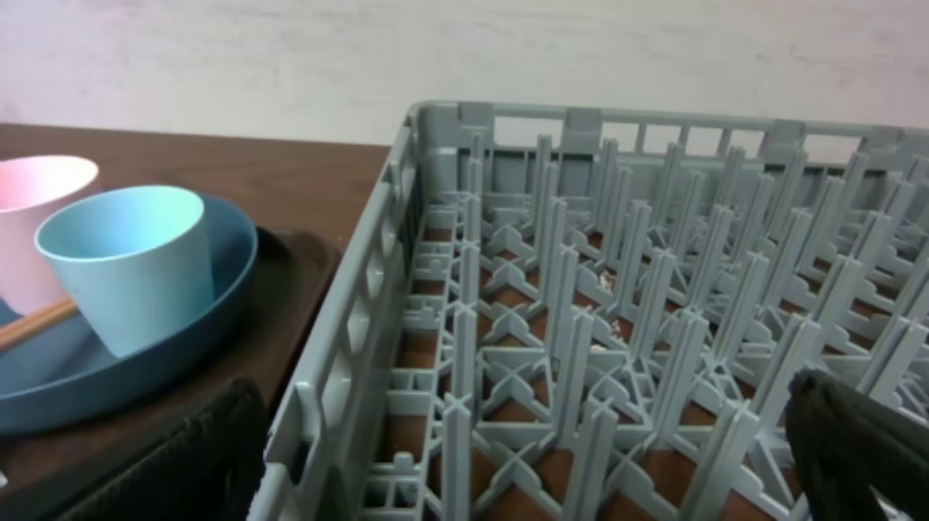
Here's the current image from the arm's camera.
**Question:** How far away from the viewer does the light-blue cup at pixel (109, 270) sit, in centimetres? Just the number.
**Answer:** 25.8

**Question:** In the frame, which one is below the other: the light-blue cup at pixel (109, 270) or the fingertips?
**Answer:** the fingertips

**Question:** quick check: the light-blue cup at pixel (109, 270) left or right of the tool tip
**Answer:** left

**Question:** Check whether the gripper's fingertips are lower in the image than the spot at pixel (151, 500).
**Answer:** no

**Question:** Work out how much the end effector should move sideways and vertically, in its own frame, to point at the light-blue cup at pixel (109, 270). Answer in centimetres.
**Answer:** left 20.1 / down 5.5

